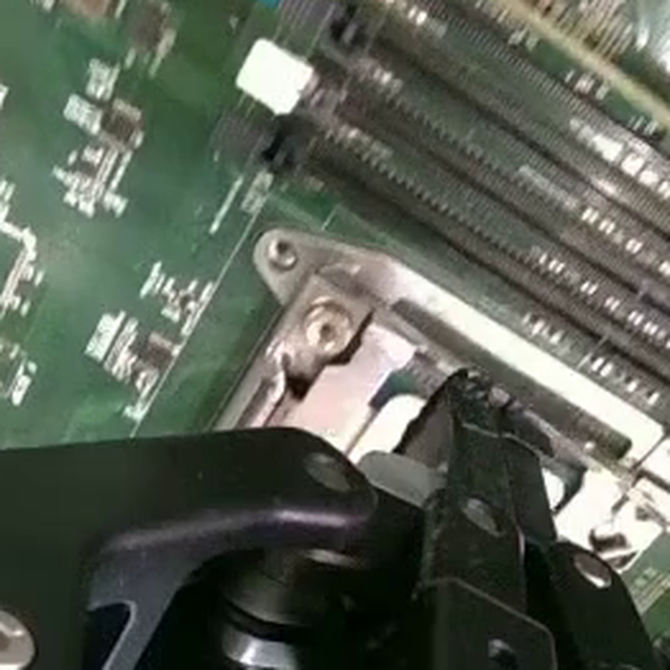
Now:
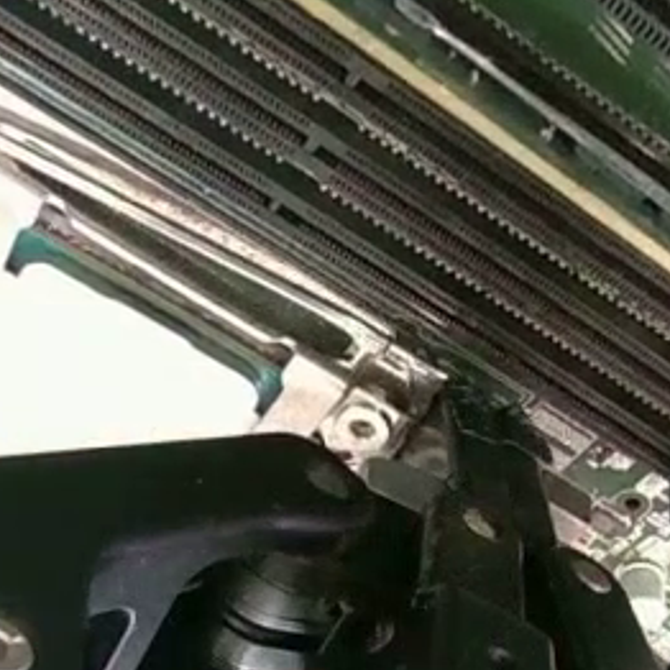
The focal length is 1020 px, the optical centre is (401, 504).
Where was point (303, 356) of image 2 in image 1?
[596, 460]
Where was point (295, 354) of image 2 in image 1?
[592, 459]
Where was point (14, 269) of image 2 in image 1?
[377, 404]
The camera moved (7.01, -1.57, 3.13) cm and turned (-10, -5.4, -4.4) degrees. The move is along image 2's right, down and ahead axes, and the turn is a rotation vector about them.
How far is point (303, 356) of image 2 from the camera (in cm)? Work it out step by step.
In image 1: (596, 460)
Lens distortion: small
Without the rotation = (596, 460) rotated by (10, 5.4, 4.4) degrees = (713, 295)
Shift in x = 713 - 303 = 410 px
Pixels from centre = 713 - 401 = 312 px
Depth = (focal length * move right - pixels from centre * move ahead) / shift = (1020 * 7.01 - 312 * 3.13) / 410 = (7150.2 - 976.56) / 410 = 6173.64 / 410 = 15.1 cm
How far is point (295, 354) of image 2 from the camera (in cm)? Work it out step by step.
In image 1: (592, 459)
Lens distortion: small
Without the rotation = (592, 459) rotated by (10, 5.4, 4.4) degrees = (709, 294)
Shift in x = 709 - 295 = 414 px
Pixels from centre = 709 - 401 = 308 px
Depth = (focal length * move right - pixels from centre * move ahead) / shift = (1020 * 7.01 - 308 * 3.13) / 414 = (7150.2 - 964.04) / 414 = 6186.16 / 414 = 14.9 cm
